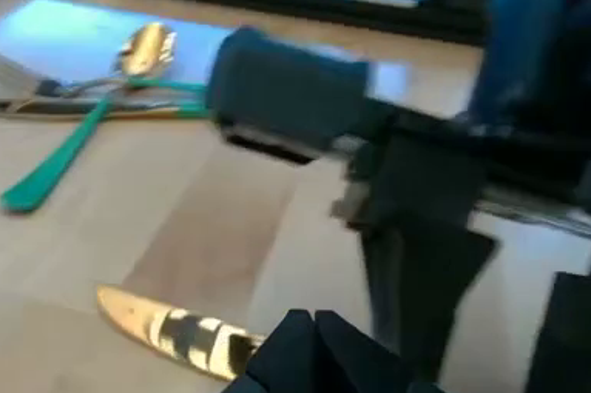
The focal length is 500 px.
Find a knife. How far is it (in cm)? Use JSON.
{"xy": [195, 339], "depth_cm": 16.6}
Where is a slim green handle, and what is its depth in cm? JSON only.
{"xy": [23, 196], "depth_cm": 22.1}
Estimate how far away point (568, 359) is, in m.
0.133
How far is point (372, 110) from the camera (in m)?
0.112
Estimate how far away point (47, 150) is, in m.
0.253
